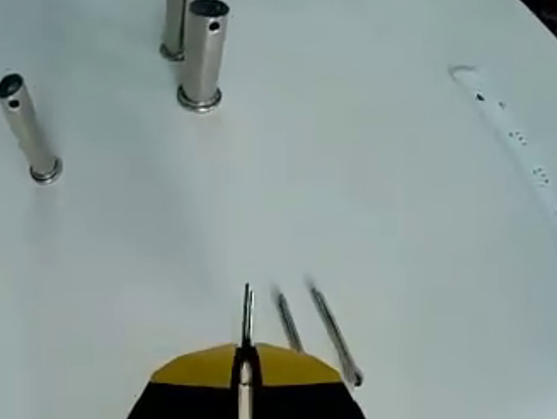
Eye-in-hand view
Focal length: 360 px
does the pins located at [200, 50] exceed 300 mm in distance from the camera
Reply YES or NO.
NO
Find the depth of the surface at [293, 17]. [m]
About 0.279 m.
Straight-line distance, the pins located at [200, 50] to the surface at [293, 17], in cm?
15.0 cm
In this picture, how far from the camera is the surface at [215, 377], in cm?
It's 8.8 cm away.
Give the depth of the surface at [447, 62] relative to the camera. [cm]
Around 32.1 cm.
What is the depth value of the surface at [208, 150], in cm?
19.6 cm.
